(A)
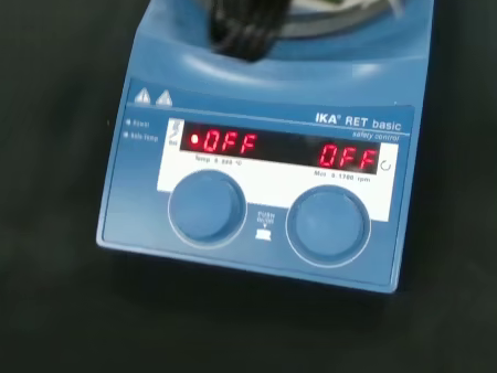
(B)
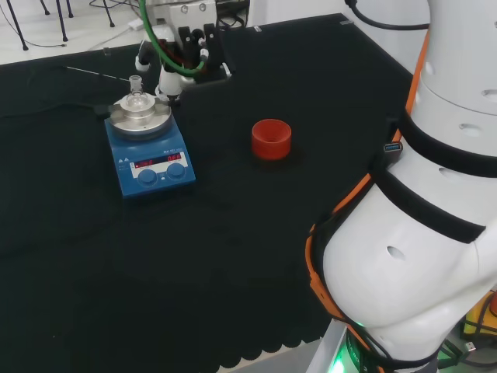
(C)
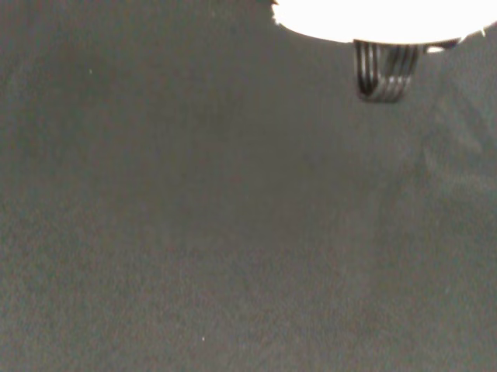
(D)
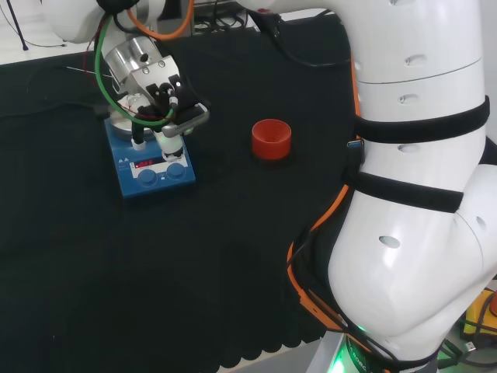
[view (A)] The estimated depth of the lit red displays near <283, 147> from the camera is 35.1cm.
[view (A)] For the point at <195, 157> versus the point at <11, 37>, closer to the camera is the point at <195, 157>.
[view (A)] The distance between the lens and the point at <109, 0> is 47.1cm.
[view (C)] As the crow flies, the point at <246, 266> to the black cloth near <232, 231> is 2.1cm.
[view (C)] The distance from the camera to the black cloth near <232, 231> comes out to 26.9cm.
